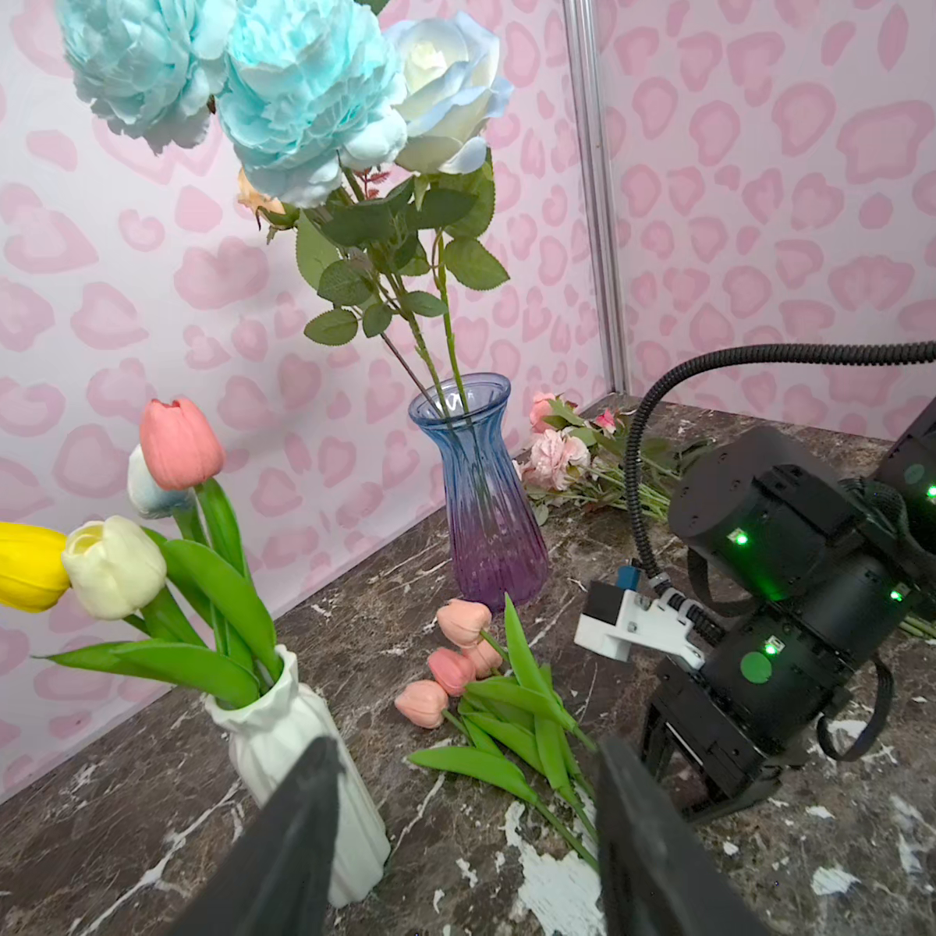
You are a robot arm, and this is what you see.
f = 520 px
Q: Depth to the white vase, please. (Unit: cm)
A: about 29.7 cm
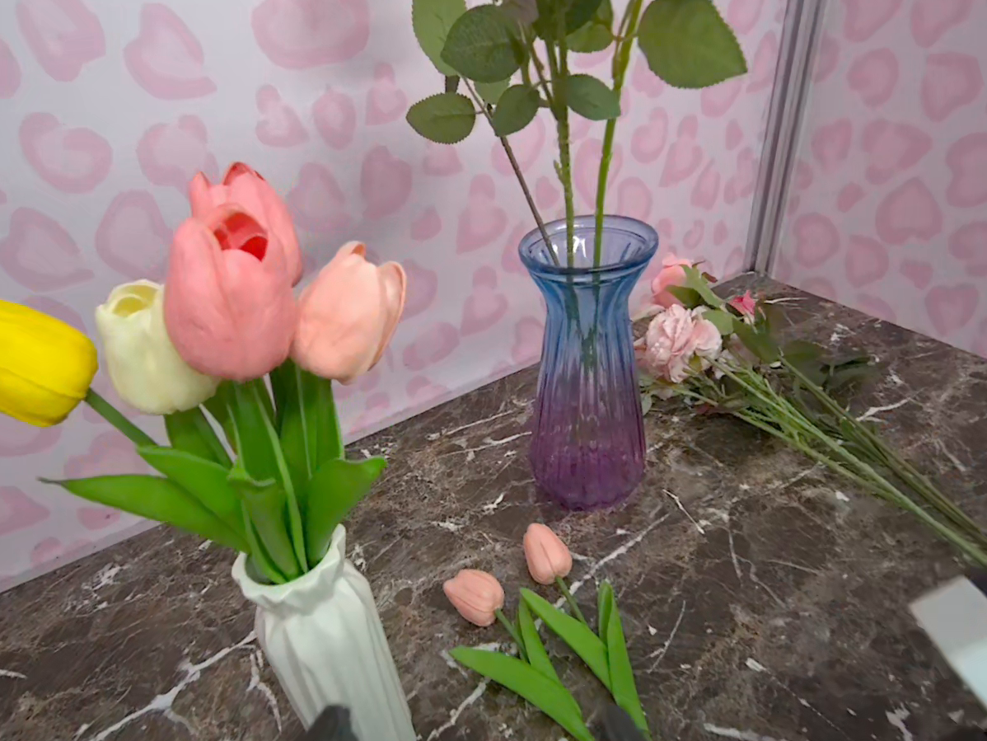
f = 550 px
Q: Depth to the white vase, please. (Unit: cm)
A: about 25.8 cm
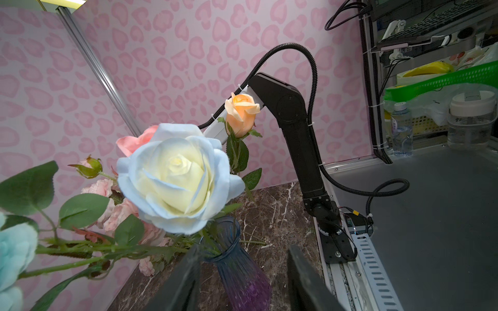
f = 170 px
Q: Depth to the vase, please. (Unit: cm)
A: about 37.2 cm
